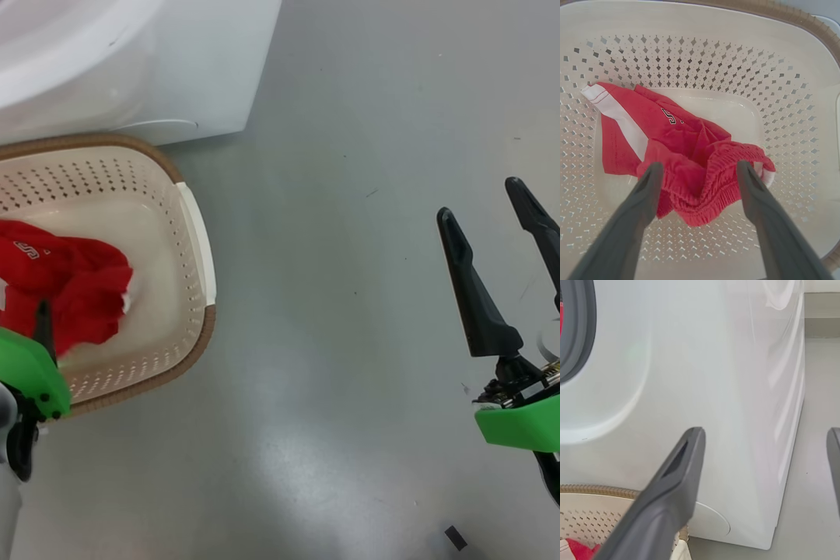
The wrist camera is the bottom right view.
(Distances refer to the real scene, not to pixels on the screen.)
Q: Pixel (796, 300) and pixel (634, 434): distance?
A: 331 millimeters
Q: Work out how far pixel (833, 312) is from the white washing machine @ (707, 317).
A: 804 millimeters
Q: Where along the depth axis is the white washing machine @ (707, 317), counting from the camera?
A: 230 millimeters
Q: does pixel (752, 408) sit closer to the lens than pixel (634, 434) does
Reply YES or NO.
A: YES
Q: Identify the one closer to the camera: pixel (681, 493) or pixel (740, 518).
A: Pixel (681, 493)
